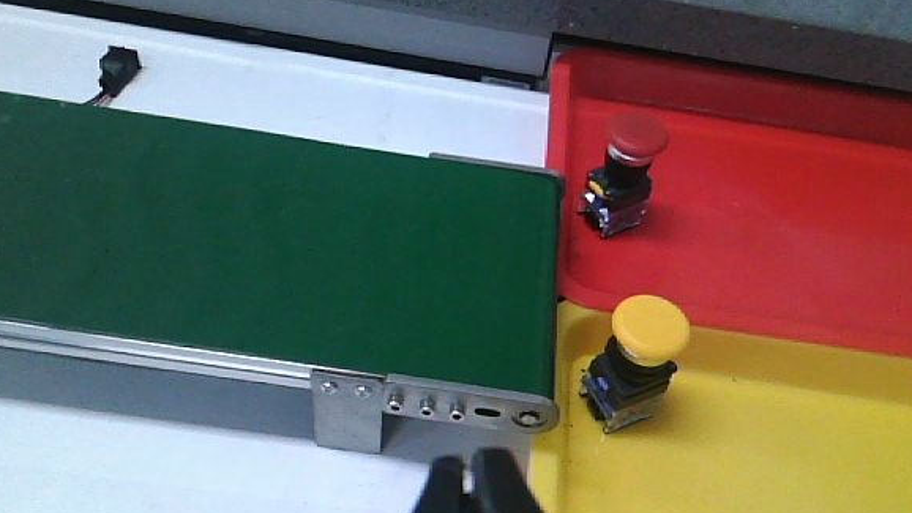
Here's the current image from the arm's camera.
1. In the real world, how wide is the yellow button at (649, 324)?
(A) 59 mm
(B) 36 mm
B
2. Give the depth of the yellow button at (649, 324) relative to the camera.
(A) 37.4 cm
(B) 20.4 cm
A
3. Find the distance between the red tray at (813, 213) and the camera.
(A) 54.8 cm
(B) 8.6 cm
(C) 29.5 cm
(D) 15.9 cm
A
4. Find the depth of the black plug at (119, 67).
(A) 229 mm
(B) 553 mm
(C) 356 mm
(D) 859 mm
B
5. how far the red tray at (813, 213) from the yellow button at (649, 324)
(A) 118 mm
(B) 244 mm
B
